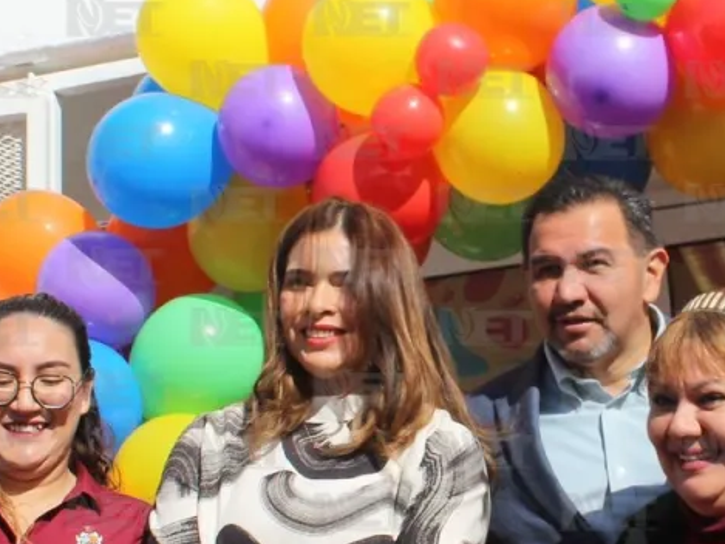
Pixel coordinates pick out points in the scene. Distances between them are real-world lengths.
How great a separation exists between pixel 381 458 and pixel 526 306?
2.22 metres

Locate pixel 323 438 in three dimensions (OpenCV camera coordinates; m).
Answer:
(-0.06, 0.25, 2.66)

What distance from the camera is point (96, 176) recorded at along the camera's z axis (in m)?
3.82

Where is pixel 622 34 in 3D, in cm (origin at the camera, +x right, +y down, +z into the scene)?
(50, -45, 337)

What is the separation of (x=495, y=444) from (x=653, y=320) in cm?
40

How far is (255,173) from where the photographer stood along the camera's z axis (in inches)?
145

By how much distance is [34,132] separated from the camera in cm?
475

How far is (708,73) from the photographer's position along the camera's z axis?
3.34 m

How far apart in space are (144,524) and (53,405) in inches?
9.6

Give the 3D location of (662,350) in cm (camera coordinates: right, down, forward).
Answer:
(42, 11, 244)

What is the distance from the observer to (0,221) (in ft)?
13.5

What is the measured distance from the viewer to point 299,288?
2743mm

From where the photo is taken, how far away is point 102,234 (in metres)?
3.95

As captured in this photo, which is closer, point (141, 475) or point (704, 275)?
point (141, 475)

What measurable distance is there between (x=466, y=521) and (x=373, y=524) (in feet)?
0.45

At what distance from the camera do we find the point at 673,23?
3376 mm

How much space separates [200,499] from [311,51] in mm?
1228

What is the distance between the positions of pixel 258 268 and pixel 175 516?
4.01 ft

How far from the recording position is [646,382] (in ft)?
8.93
